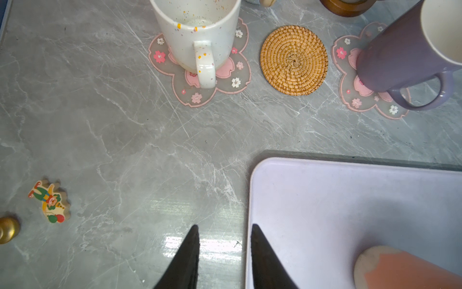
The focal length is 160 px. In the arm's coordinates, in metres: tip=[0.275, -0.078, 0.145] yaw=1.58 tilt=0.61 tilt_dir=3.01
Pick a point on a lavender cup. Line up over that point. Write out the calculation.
Lavender cup: at (400, 57)
Where the gripper would land: (216, 194)
Error right in the picture: about 0.227 m
Error up in the picture: about 0.162 m
Picture right, in the arm's axes = (cos(yaw), sin(yaw)) = (cos(1.58), sin(1.58)) = (-0.009, 1.000)
Picture up, in the arm's axes = (-sin(yaw), cos(yaw)) = (-1.000, -0.009)
Move = error right * picture right + error up * picture up = 0.227 * (-0.009, 1.000) + 0.162 * (-1.000, -0.009) = (-0.164, 0.226) m
New position = tip + move = (0.275, -0.078) + (-0.164, 0.226) = (0.111, 0.148) m
Distance to move = sqrt((-0.164)^2 + 0.226^2) = 0.279 m
Lined up to begin with (within 0.02 m)? 0.279 >= 0.02, so no
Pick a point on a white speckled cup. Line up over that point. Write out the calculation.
White speckled cup: at (197, 32)
Where the gripper would land: (216, 194)
Error right in the picture: about -0.022 m
Error up in the picture: about 0.151 m
Picture right, in the arm's axes = (cos(yaw), sin(yaw)) = (cos(1.58), sin(1.58)) = (-0.009, 1.000)
Picture up, in the arm's axes = (-sin(yaw), cos(yaw)) = (-1.000, -0.009)
Move = error right * picture right + error up * picture up = -0.022 * (-0.009, 1.000) + 0.151 * (-1.000, -0.009) = (-0.151, -0.023) m
New position = tip + move = (0.275, -0.078) + (-0.151, -0.023) = (0.124, -0.101) m
Distance to move = sqrt((-0.151)^2 + (-0.023)^2) = 0.153 m
Lined up to begin with (within 0.02 m)? 0.153 >= 0.02, so no
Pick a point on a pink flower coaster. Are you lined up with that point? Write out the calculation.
Pink flower coaster: at (200, 97)
Where the gripper would land: (216, 194)
Error right in the picture: about -0.025 m
Error up in the picture: about 0.130 m
Picture right, in the arm's axes = (cos(yaw), sin(yaw)) = (cos(1.58), sin(1.58)) = (-0.009, 1.000)
Picture up, in the arm's axes = (-sin(yaw), cos(yaw)) = (-1.000, -0.009)
Move = error right * picture right + error up * picture up = -0.025 * (-0.009, 1.000) + 0.130 * (-1.000, -0.009) = (-0.130, -0.026) m
New position = tip + move = (0.275, -0.078) + (-0.130, -0.026) = (0.145, -0.104) m
Distance to move = sqrt((-0.130)^2 + (-0.026)^2) = 0.133 m
Lined up (within 0.02 m)? 0.133 >= 0.02, so no
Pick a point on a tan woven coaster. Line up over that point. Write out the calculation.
Tan woven coaster: at (293, 60)
Where the gripper would land: (216, 194)
Error right in the picture: about 0.119 m
Error up in the picture: about 0.189 m
Picture right, in the arm's axes = (cos(yaw), sin(yaw)) = (cos(1.58), sin(1.58)) = (-0.009, 1.000)
Picture up, in the arm's axes = (-sin(yaw), cos(yaw)) = (-1.000, -0.009)
Move = error right * picture right + error up * picture up = 0.119 * (-0.009, 1.000) + 0.189 * (-1.000, -0.009) = (-0.190, 0.117) m
New position = tip + move = (0.275, -0.078) + (-0.190, 0.117) = (0.085, 0.039) m
Distance to move = sqrt((-0.190)^2 + 0.117^2) = 0.223 m
Lined up to begin with (within 0.02 m)? 0.223 >= 0.02, so no
